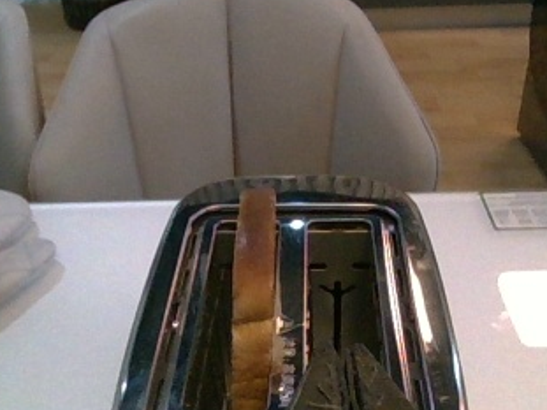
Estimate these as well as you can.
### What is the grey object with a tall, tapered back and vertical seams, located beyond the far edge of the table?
A chair.

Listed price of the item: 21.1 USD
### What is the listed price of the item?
The listed price of the item is 21.1 USD.

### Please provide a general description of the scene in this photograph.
A shiny metallic toaster stands on a white table, with a slice of bread in its left slot and its right slot empty. Dark gripper fingers are visible at the bottom edge of the image. A light grey chair stands behind the table, and a wood-toned floor is visible in the background.

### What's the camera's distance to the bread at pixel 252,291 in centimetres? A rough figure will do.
Around 32 cm.

